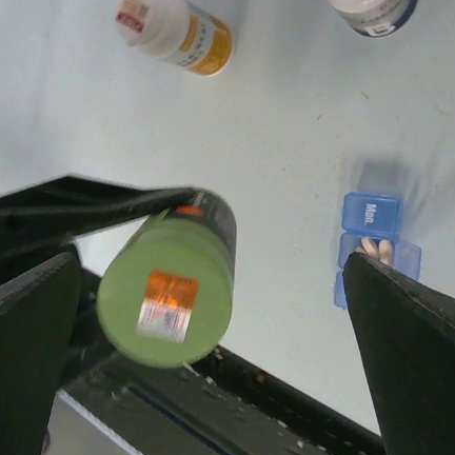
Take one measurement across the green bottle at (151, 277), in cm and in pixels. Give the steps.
Physical size ≈ 4.7 cm
Edge pixels: (104, 275), (233, 282)
Size in pixels = √((233 − 104)² + (282 − 275)²) = 129 px
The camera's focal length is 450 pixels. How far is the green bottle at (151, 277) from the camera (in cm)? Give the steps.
Distance = focal length × physical size / size in pixels = 450 × 4.7 / 129 = 16.4 cm
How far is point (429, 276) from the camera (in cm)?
32.2
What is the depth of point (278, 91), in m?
0.376
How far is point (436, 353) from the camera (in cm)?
8.9
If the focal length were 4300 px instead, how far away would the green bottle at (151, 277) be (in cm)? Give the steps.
Distance = focal length × physical size / size in pixels = 4300 × 4.7 / 129 = 156.7 cm
